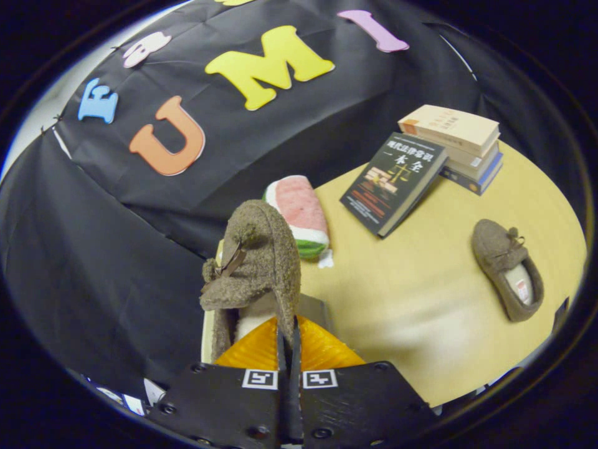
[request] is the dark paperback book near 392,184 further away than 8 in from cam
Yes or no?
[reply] Yes
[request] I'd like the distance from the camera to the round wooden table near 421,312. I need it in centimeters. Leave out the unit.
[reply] 27.0
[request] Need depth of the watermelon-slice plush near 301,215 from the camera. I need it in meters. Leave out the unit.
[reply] 0.454
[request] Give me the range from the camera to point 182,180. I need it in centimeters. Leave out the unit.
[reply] 70.0
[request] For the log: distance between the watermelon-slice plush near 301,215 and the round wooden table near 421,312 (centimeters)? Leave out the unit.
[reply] 34.3
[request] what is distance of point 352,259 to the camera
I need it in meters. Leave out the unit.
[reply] 0.439
